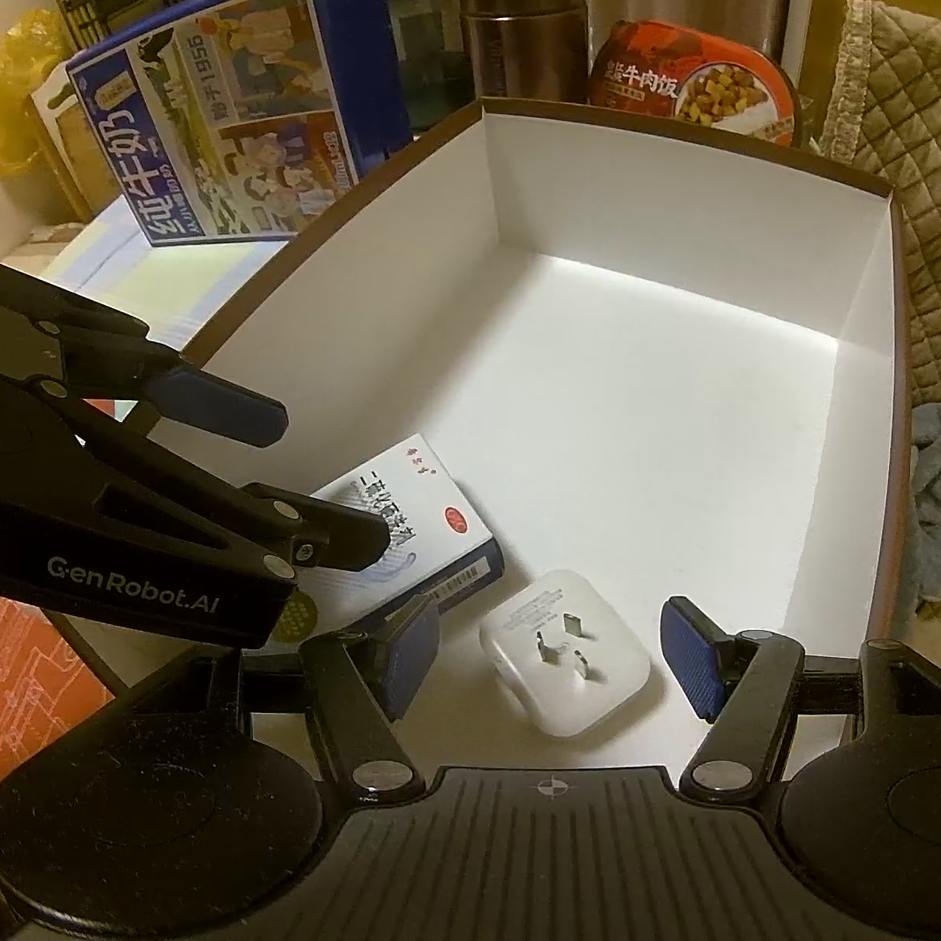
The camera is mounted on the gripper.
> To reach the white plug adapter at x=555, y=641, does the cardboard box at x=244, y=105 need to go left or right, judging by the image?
right
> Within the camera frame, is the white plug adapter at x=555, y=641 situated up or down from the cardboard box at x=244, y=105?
down
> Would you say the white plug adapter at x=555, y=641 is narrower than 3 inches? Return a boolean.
true
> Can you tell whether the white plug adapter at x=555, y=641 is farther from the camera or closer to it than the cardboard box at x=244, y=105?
closer
